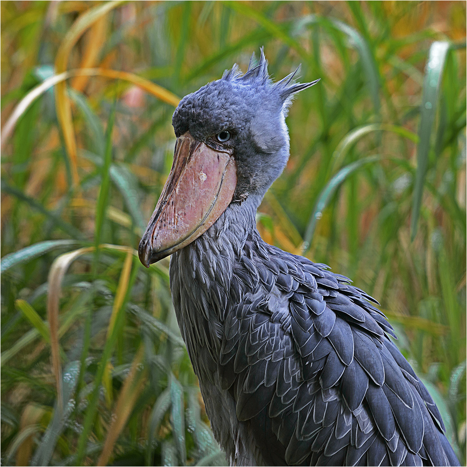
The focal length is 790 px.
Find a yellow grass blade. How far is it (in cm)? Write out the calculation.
Position in the image: (54, 309)
Edge pixels: (58, 407), (64, 253)
Size in the image = √((64 − 58)² + (407 − 253)²) = 154 px
Real size ≈ 22.2 cm
Distance = focal length × real size ÷ size in the image = 790 × 22.2 ÷ 154 = 113.9 cm
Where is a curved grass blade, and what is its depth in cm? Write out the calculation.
Position in the image: (427, 122)
Edge pixels: (412, 238), (437, 41)
Size in the image = √((437 − 412)² + (238 − 41)²) = 199 px
Real size ≈ 32.1 cm
Distance = focal length × real size ÷ size in the image = 790 × 32.1 ÷ 199 = 127.4 cm
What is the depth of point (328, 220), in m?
1.572
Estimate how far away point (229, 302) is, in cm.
99.0
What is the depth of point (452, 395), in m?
1.280
